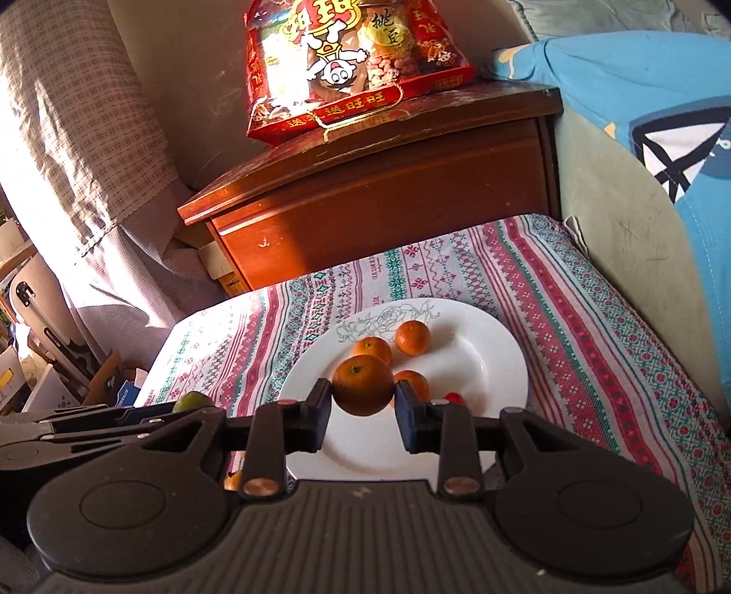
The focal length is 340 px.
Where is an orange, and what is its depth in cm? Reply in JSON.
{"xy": [361, 380], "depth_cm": 14.0}
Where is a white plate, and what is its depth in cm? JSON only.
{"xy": [473, 357], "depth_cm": 26.4}
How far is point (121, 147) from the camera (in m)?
0.49
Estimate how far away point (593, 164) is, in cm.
25.3
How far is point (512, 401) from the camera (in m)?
0.21
